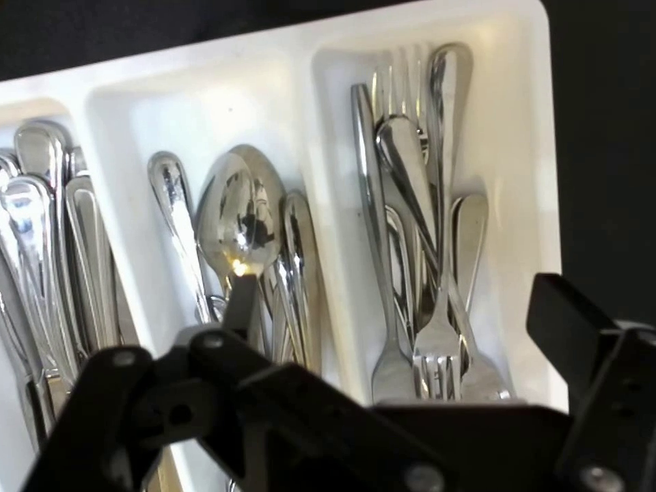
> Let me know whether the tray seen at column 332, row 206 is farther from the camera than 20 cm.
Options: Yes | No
Yes
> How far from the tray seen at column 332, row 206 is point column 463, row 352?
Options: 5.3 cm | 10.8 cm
10.8 cm
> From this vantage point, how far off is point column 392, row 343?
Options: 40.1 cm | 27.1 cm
27.1 cm
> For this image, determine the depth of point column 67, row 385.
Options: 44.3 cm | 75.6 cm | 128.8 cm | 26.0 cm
26.0 cm
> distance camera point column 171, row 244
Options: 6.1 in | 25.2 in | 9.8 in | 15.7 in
9.8 in
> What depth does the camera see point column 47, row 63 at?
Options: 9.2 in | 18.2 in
9.2 in
